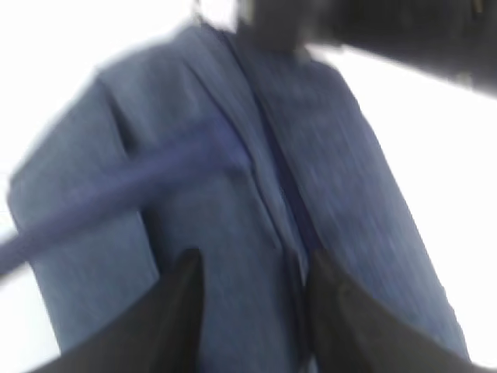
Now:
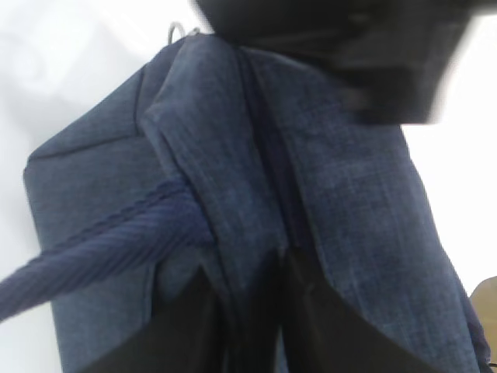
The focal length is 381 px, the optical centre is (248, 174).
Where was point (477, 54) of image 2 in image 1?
[475, 147]
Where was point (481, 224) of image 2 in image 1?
[485, 315]
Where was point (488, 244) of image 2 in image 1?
[493, 337]
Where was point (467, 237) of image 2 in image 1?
[469, 328]
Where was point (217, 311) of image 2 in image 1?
on the gripper
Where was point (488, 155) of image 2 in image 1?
[489, 244]
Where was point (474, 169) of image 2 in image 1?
[475, 258]
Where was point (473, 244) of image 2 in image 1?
[476, 336]
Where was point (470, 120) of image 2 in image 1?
[470, 210]
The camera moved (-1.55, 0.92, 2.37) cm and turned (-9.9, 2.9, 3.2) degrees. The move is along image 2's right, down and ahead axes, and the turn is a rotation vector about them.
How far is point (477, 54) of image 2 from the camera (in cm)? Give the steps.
Match in image 1: (475, 147)
Lens distortion: small
Without the rotation = (475, 147) rotated by (9.9, -2.9, -3.2) degrees = (452, 69)
Disparity in x = 452 − 477 = -25 px
Pixels from centre = 452 − 248 = 204 px
Depth = (focal length × move right − pixels from centre × move ahead) / disparity = (381 × (-1.55) − 204 × 2.37) / (-25) = (-590.55 − 483.48) / (-25) = -1074.03 / (-25) = 43.0 cm
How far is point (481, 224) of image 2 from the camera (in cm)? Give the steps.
Match in image 1: (485, 315)
Lens distortion: small
Without the rotation = (485, 315) rotated by (9.9, -2.9, -3.2) degrees = (455, 229)
Disparity in x = 455 − 481 = -26 px
Pixels from centre = 455 − 248 = 207 px
Depth = (focal length × move right − pixels from centre × move ahead) / disparity = (381 × (-1.55) − 207 × 2.37) / (-26) = (-590.55 − 490.59) / (-26) = -1081.14 / (-26) = 41.6 cm
